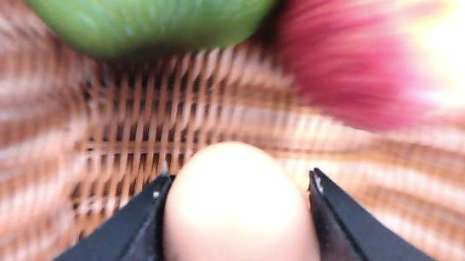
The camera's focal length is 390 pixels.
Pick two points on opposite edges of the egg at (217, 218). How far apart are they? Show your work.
Physical size ≈ 4.0 cm
Edge pixels: (164, 218), (311, 218)
Apparent size = 311 − 164 = 147 px
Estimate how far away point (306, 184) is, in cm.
17.7
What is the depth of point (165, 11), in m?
0.108
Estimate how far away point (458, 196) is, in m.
0.148
